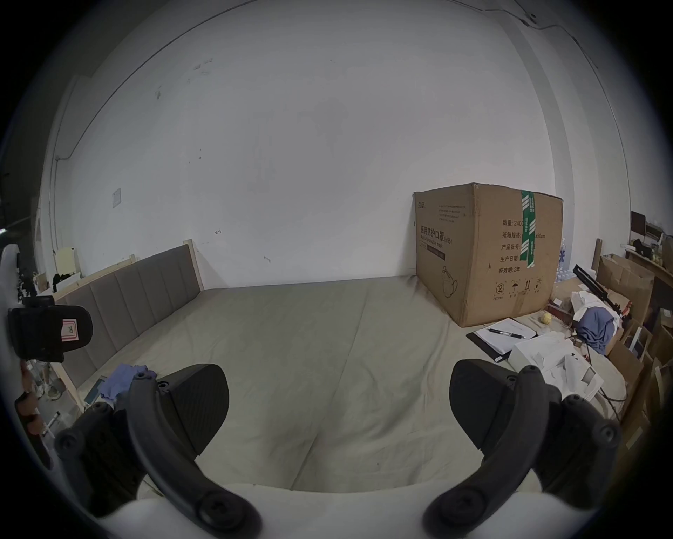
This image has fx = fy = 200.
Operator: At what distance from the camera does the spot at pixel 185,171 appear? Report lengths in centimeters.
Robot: 103.9 cm.
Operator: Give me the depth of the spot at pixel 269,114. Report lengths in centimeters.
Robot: 92.7 cm.
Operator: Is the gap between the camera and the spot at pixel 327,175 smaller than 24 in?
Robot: No.
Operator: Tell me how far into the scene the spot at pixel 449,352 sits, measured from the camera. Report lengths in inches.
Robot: 19.7 in.
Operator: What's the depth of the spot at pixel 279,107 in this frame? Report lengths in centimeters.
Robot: 91.2 cm.
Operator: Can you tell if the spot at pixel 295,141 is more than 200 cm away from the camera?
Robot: No.
